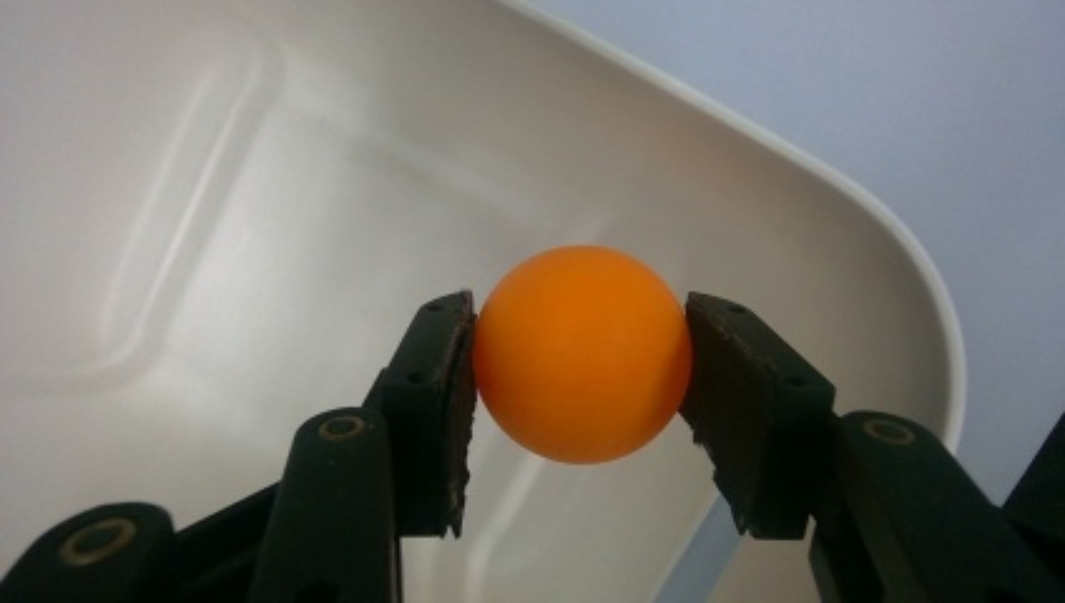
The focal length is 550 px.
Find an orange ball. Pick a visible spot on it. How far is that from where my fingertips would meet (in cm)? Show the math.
Where the fingertips would meet: pixel (578, 337), depth: about 11.4 cm
Orange ball: pixel (581, 345), depth: about 7.7 cm
Forward = object depth - fingertip depth = 7.7 - 11.4 = -3.7 cm
Right of the fingertips: about -0.3 cm
Down from the fingertips: about -0.1 cm
Straight-line distance = sqrt(forward^2 + right^2 + down^2) = sqrt((-3.7)^2 + (-0.3)^2 + (-0.1)^2) = 3.7 cm
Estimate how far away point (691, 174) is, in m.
0.223
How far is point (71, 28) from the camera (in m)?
0.183
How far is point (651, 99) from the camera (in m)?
0.222
